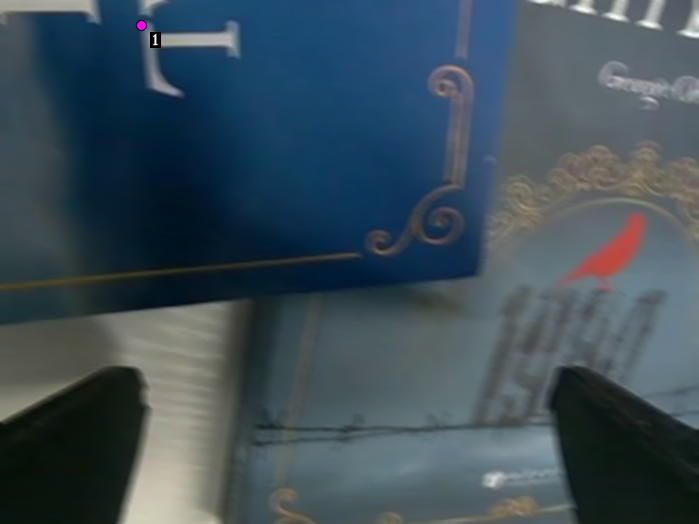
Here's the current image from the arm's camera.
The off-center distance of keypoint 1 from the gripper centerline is three centimetres left.
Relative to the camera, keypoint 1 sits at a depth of ten centimetres.
